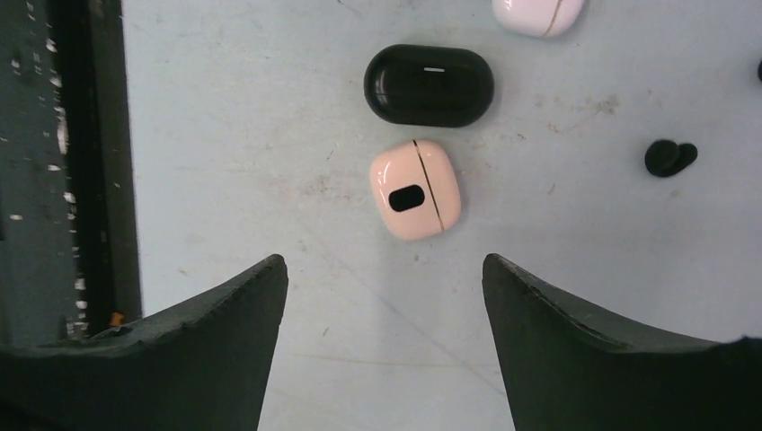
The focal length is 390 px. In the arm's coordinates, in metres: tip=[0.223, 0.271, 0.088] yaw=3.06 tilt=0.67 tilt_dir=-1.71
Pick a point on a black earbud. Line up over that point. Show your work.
Black earbud: pixel (668, 159)
Going straight down, the gripper lands at: (377, 216)
Error right in the image ≈ 0.164 m
Error up in the image ≈ 0.032 m
Image right, in the arm's axes = (cos(yaw), sin(yaw)) = (cos(3.06), sin(3.06)) = (-0.997, 0.082)
Image up, in the arm's axes = (-sin(yaw), cos(yaw)) = (-0.082, -0.997)
Move = error right × image right + error up × image up = 0.164 × (-0.997, 0.082) + 0.032 × (-0.082, -0.997) = (-0.166, -0.018) m
Target = tip + move = (0.223, 0.271) + (-0.166, -0.018) = (0.057, 0.253) m
Length of the move = √((-0.166)² + (-0.018)²) = 0.167 m
Already lined up (within 0.02 m)? 0.167 ≥ 0.02, so no
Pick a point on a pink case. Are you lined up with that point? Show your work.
Pink case: pixel (416, 188)
Going straight down, the gripper lands at: (377, 216)
Error right in the image ≈ 0.019 m
Error up in the image ≈ 0.020 m
Image right, in the arm's axes = (cos(yaw), sin(yaw)) = (cos(3.06), sin(3.06)) = (-0.997, 0.082)
Image up, in the arm's axes = (-sin(yaw), cos(yaw)) = (-0.082, -0.997)
Move = error right × image right + error up × image up = 0.019 × (-0.997, 0.082) + 0.020 × (-0.082, -0.997) = (-0.021, -0.018) m
Target = tip + move = (0.223, 0.271) + (-0.021, -0.018) = (0.202, 0.253) m
Length of the move = √((-0.021)² + (-0.018)²) = 0.028 m
Lined up (within 0.02 m)? 0.028 ≥ 0.02, so no
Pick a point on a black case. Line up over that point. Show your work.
Black case: pixel (429, 85)
Going straight down, the gripper lands at: (377, 216)
Error right in the image ≈ 0.025 m
Error up in the image ≈ 0.071 m
Image right, in the arm's axes = (cos(yaw), sin(yaw)) = (cos(3.06), sin(3.06)) = (-0.997, 0.082)
Image up, in the arm's axes = (-sin(yaw), cos(yaw)) = (-0.082, -0.997)
Move = error right × image right + error up × image up = 0.025 × (-0.997, 0.082) + 0.071 × (-0.082, -0.997) = (-0.031, -0.069) m
Target = tip + move = (0.223, 0.271) + (-0.031, -0.069) = (0.192, 0.202) m
Length of the move = √((-0.031)² + (-0.069)²) = 0.076 m
Already lined up (within 0.02 m)? 0.076 ≥ 0.02, so no
